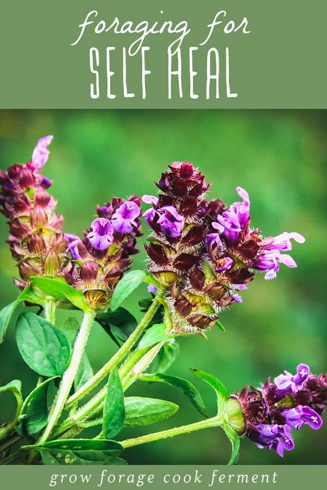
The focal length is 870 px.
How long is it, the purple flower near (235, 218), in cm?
1.2 cm.
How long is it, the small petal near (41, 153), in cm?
1.0 cm.
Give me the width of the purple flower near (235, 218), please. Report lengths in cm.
0.7 cm.
